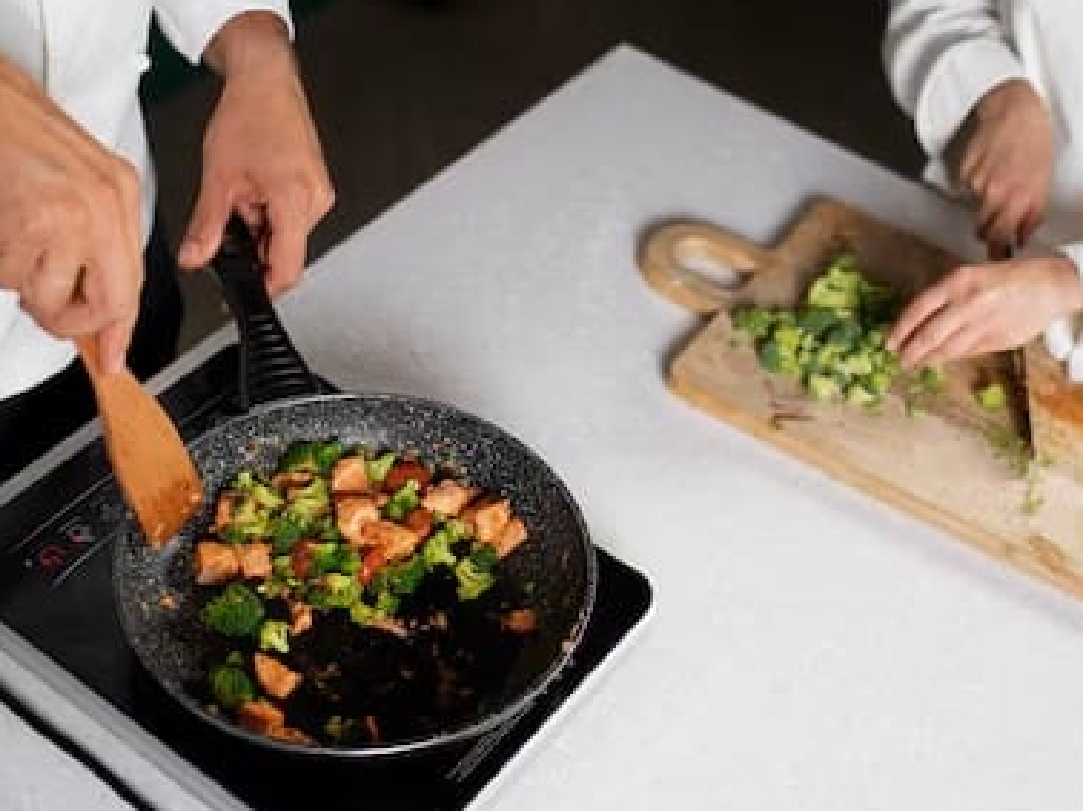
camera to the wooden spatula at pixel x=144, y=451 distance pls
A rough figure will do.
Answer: ~1.2 metres
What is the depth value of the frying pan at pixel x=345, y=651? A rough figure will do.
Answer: ~1.2 metres
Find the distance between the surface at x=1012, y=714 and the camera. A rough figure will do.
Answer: ~1.3 metres
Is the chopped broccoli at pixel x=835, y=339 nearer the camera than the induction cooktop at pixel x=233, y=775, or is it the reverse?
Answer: The induction cooktop
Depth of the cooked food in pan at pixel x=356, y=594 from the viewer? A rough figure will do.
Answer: ~1.3 metres
